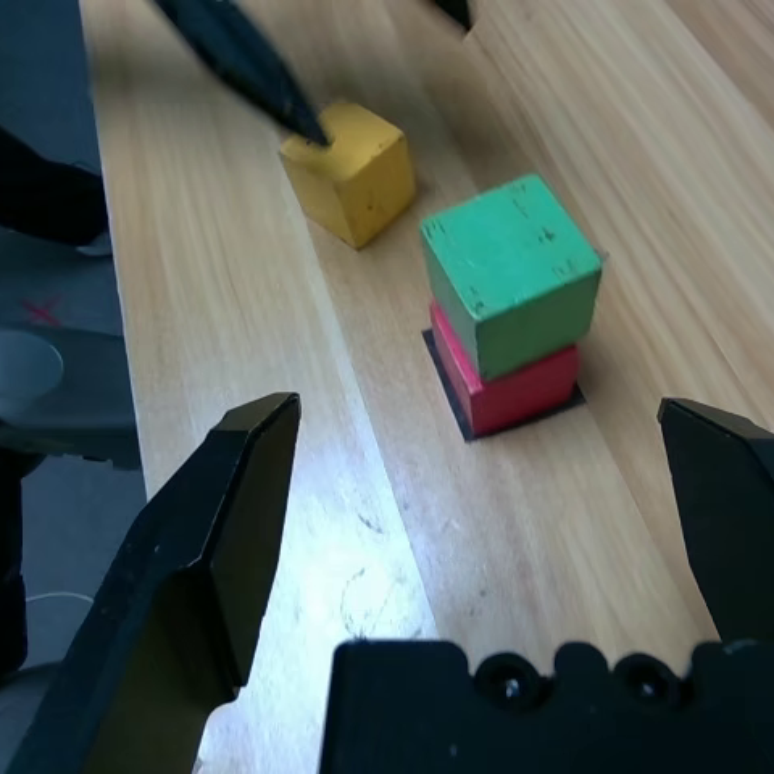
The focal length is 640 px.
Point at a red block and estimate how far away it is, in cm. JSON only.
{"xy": [505, 402], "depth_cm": 22.2}
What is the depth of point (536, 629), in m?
0.21
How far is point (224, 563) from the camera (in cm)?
8.6
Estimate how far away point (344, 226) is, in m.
0.28
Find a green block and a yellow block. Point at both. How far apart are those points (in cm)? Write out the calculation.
Green block: pixel (511, 265), depth ≈ 18.1 cm
Yellow block: pixel (355, 184), depth ≈ 26.1 cm
Difference in the image plane ≈ 7.2 cm
Depth difference = 26.1 − 18.1 = 8.0 cm
Total distance = √(difference in the image plane² + depth difference²) = √(7.2² + 8.0²) = 10.8 cm
